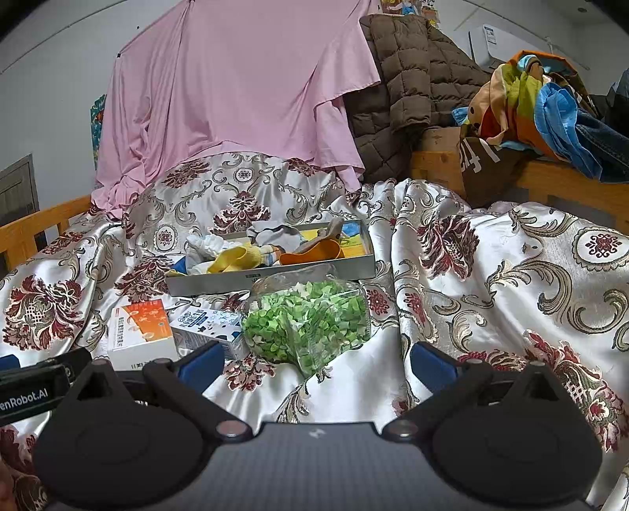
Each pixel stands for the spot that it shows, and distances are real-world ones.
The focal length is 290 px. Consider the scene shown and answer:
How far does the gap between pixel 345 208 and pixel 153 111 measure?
3.258 ft

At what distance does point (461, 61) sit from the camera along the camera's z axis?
754 millimetres

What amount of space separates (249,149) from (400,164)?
1.660 feet

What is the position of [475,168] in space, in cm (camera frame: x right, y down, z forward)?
(31.9, -21.2, 50.3)

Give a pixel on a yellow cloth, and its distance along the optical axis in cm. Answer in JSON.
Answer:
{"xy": [232, 258], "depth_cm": 45.6}

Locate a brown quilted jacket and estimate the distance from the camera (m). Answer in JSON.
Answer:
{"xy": [401, 79], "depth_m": 0.696}

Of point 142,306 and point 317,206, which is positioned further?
point 317,206

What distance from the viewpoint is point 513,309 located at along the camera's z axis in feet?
0.895

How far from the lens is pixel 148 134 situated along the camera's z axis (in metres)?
1.020

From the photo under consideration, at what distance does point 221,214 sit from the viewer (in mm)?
728

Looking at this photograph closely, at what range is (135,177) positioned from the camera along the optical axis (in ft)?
3.163

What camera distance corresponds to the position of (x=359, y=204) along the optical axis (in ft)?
2.803

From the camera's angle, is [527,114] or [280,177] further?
[280,177]

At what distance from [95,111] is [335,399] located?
5.291 feet

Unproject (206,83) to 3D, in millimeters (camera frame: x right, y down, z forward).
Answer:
(-470, -808, 982)

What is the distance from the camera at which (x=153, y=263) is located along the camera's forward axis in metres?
0.532

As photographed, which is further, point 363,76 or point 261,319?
point 363,76

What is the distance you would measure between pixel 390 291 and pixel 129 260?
0.577 m

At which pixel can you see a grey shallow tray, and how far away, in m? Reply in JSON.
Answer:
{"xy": [219, 283], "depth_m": 0.451}

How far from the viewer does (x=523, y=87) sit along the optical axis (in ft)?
1.040
